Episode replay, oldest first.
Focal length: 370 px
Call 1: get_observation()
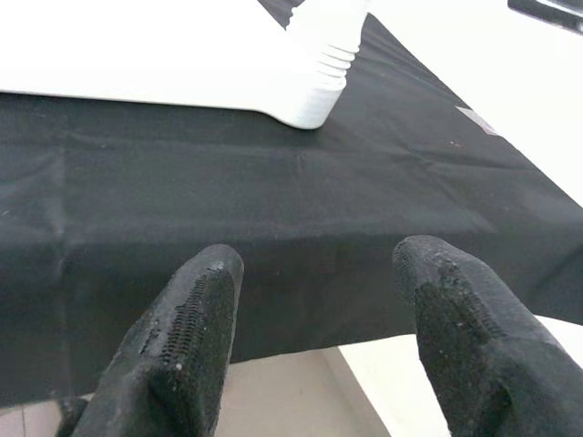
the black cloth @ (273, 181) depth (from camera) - 244 millimeters.
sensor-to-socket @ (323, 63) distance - 262 millimeters.
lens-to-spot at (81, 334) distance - 180 millimeters.
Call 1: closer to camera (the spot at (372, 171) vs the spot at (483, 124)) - The spot at (372, 171).
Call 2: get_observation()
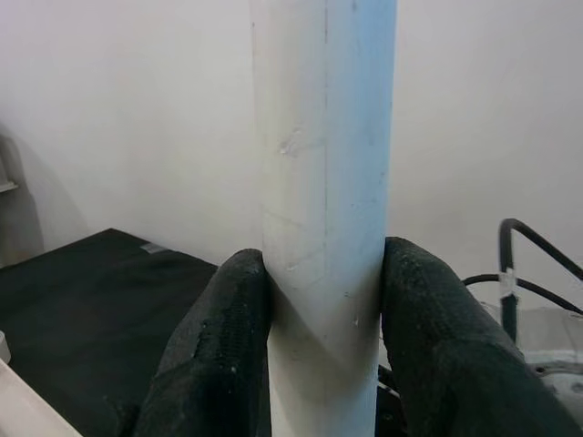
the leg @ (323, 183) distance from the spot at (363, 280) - 24 millimeters.
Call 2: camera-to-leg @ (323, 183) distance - 74 millimeters.
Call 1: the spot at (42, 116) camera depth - 207 millimeters.
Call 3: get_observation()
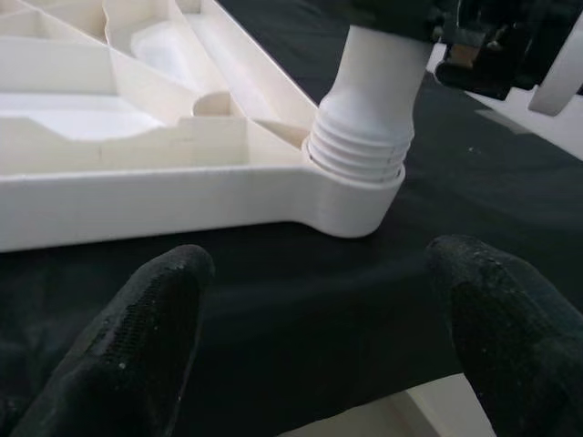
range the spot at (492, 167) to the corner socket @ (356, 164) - 217 millimeters.
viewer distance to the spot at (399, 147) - 185 millimeters.
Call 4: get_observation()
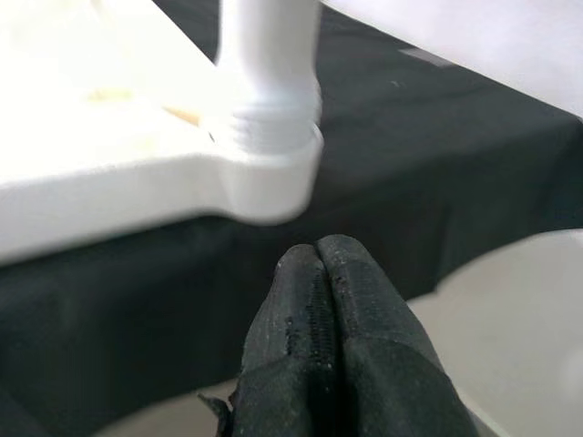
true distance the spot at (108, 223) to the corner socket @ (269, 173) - 79 millimeters.
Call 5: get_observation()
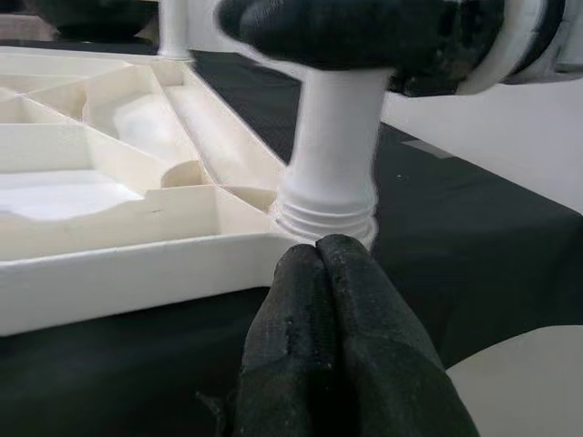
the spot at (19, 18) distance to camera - 1028 millimeters.
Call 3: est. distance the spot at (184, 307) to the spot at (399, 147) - 141 millimeters.
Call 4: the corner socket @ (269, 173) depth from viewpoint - 179 millimeters.
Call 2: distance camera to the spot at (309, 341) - 85 millimeters.
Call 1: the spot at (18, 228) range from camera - 158 millimeters.
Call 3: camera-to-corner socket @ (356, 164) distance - 185 millimeters.
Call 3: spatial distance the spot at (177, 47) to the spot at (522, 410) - 407 millimeters.
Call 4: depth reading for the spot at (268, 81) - 158 millimeters.
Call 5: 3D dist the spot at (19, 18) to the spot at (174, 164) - 1171 millimeters.
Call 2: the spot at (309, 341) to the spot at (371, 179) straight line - 39 millimeters.
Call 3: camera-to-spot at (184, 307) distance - 79 millimeters.
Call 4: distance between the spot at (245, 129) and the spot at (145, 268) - 79 millimeters.
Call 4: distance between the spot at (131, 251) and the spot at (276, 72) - 105 millimeters.
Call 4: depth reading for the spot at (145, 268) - 172 millimeters.
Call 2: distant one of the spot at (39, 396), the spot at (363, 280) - The spot at (39, 396).
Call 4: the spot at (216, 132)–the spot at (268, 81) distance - 36 millimeters.
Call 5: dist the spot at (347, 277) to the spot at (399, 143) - 449 millimeters.
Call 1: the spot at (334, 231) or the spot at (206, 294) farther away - The spot at (334, 231).
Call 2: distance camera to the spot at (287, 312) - 85 millimeters.
